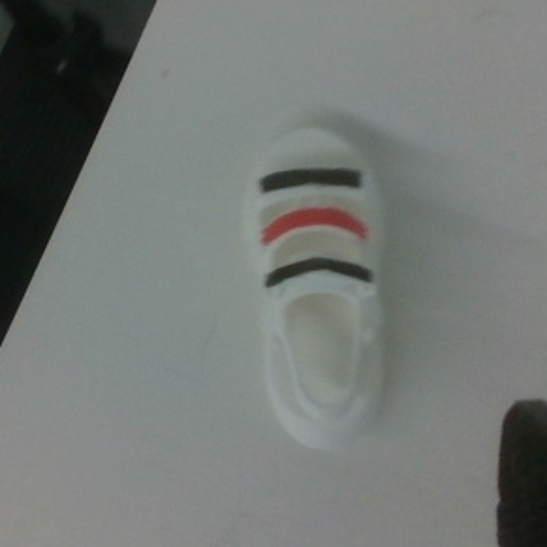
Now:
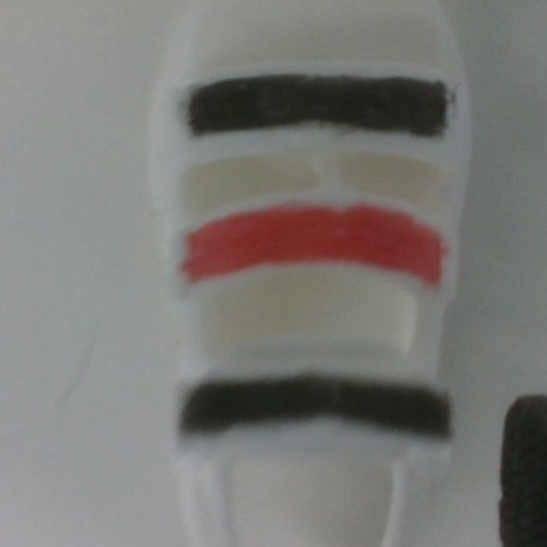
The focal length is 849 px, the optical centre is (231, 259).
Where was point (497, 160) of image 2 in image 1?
[409, 238]
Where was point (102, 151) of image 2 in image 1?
[232, 242]
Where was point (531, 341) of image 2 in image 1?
[436, 319]
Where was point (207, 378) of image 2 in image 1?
[282, 277]
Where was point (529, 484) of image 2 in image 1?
on the gripper
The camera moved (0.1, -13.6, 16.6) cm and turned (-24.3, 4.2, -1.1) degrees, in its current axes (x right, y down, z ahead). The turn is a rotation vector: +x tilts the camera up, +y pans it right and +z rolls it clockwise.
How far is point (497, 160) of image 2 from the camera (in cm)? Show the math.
Same point in image 1: (409, 238)
Lens distortion: small
With the camera's turn undone = (409, 238) rotated by (24.3, -4.2, 1.1) degrees = (364, -144)
Parallax in y = -144 - 160 = -304 px
Pixels from centre = -144 - 259 = -403 px
Depth = (focal length * move down - pixels from centre * move ahead) / parallax = (849 * (-13.6) - (-403) * 16.6) / (-304) = (-11546.4 - (-6689.8)) / (-304) = -4856.6 / (-304) = 16.0 cm
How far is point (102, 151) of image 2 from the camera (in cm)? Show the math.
Same point in image 1: (232, 242)
Lens distortion: small
With the camera's turn undone = (232, 242) rotated by (24.3, -4.2, 1.1) degrees = (170, -146)
Parallax in y = -146 - 151 = -297 px
Pixels from centre = -146 - 259 = -405 px
Depth = (focal length * move down - pixels from centre * move ahead) / parallax = (849 * (-13.6) - (-405) * 16.6) / (-297) = (-11546.4 - (-6723)) / (-297) = -4823.4 / (-297) = 16.2 cm
